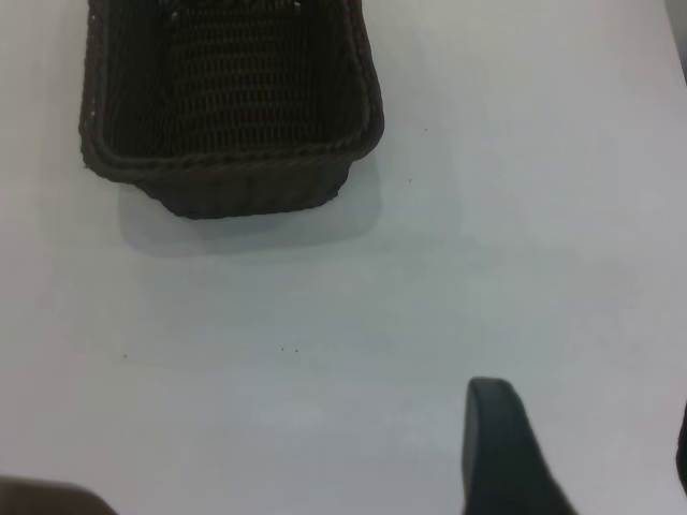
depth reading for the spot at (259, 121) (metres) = 0.541
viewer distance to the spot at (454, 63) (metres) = 0.608
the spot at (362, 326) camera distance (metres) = 0.470
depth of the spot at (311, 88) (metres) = 0.560
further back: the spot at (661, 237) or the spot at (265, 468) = spot at (661, 237)
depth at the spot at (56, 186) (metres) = 0.520
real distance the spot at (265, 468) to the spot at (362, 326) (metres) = 0.118
